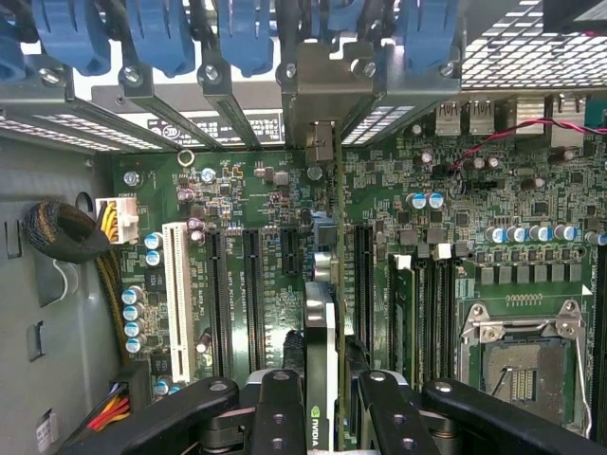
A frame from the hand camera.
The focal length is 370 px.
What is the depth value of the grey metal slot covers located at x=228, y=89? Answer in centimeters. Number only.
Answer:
9.9
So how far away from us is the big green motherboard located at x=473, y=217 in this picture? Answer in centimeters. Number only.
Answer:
21.4
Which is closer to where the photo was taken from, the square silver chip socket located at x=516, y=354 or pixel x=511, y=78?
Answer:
pixel x=511, y=78
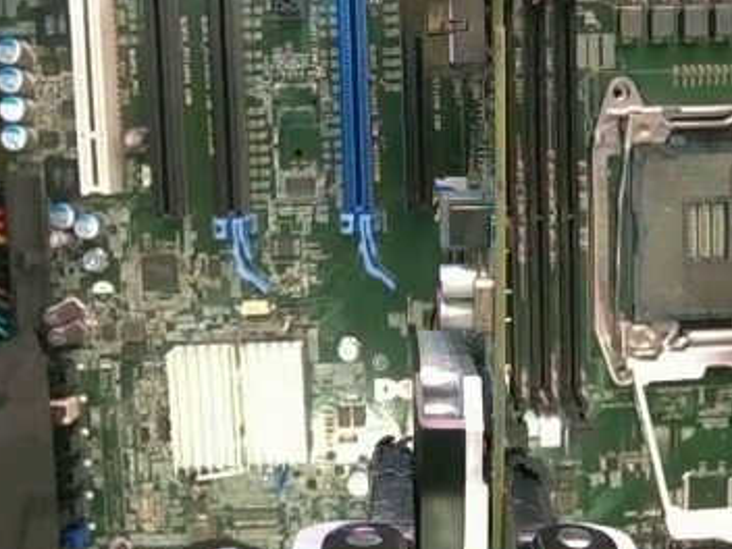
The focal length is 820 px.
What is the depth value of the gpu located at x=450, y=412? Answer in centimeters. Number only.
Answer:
13.7
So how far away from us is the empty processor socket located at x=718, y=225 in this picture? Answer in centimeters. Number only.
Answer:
27.0
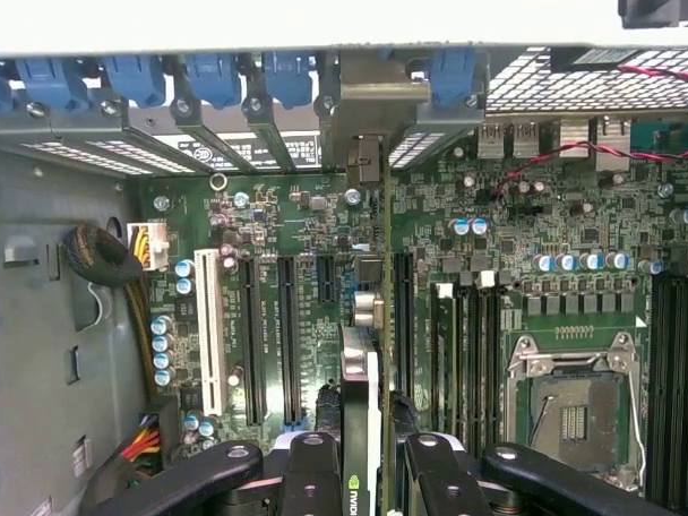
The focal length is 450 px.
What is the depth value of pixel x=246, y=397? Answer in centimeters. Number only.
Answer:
24.0
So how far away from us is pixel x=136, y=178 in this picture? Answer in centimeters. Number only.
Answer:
23.0
